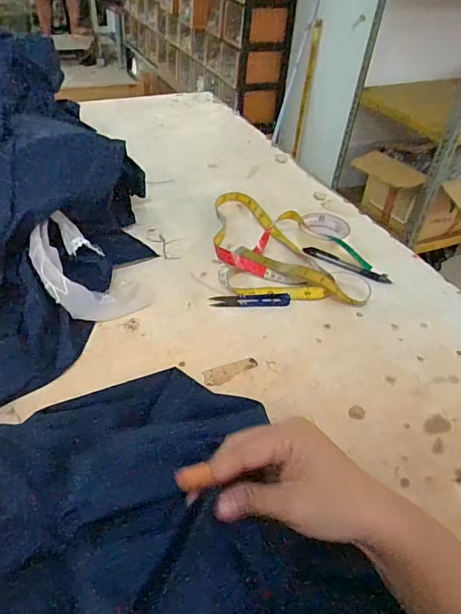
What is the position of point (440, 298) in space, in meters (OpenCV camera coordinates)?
(0.290, -0.011, 0.643)

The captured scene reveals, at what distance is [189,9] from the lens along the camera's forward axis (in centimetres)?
227.0

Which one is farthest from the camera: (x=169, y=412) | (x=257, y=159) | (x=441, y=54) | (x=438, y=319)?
(x=441, y=54)

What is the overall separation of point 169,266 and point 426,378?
36.7 cm

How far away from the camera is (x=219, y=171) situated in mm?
910

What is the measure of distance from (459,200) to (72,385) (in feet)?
5.761

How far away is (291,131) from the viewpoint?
221.6 cm

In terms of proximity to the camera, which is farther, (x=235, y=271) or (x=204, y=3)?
(x=204, y=3)

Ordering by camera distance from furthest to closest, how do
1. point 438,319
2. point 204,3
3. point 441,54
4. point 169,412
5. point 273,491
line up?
point 204,3, point 441,54, point 438,319, point 169,412, point 273,491

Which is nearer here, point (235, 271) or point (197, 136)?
point (235, 271)

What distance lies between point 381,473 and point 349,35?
1.808m

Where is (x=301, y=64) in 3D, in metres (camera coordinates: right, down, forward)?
(0.307, -1.056, 2.038)

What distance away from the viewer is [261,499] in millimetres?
282

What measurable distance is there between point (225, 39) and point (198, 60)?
1.194 feet

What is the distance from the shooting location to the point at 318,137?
2.063 metres

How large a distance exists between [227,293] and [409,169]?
132.8 cm

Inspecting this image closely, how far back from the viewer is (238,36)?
206.7 centimetres

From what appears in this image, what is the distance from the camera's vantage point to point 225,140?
1.023 meters

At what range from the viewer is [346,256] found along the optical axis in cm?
69.3

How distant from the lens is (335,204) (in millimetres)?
826

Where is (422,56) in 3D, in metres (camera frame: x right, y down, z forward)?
(0.621, -0.809, 1.519)

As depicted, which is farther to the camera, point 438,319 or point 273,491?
point 438,319

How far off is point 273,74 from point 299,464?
7.217 ft
